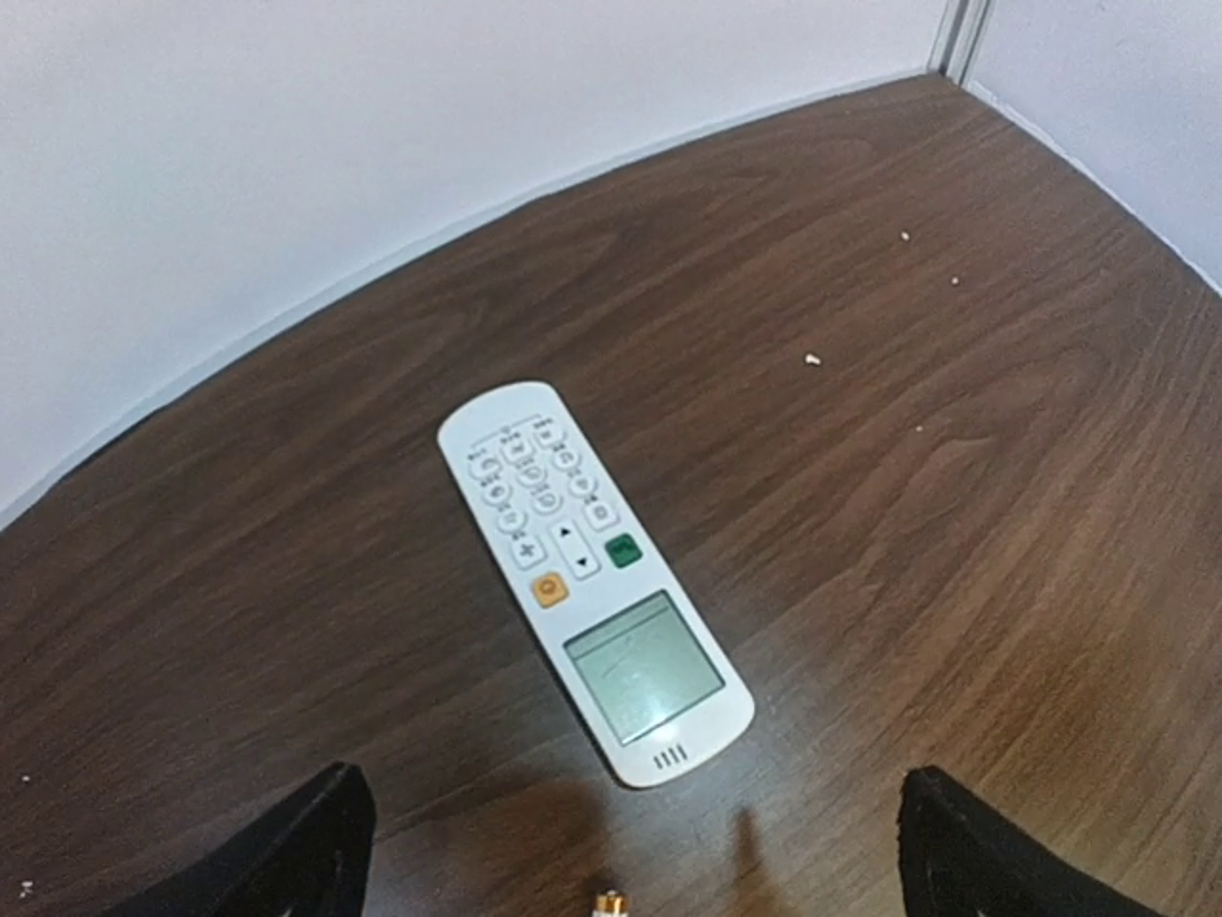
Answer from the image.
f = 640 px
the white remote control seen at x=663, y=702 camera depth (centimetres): 17.9
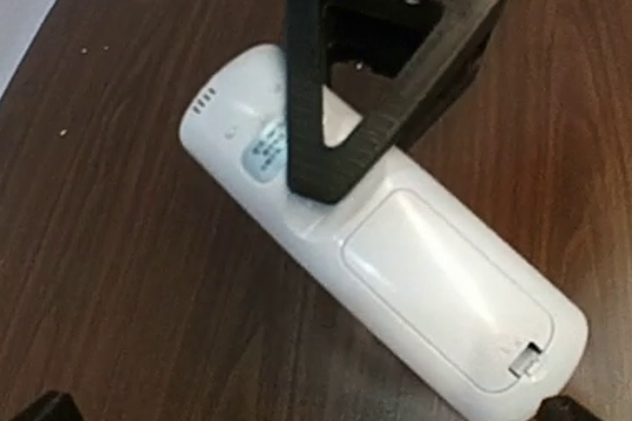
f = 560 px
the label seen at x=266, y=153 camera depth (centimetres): 16.0
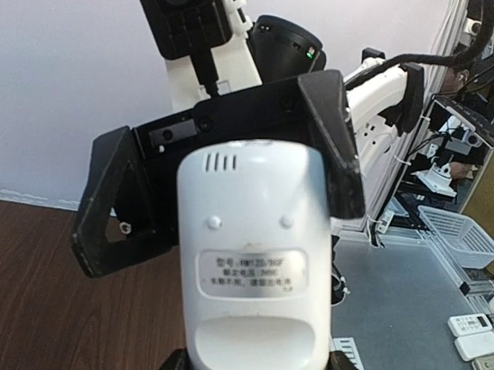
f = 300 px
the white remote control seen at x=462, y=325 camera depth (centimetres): 49.9
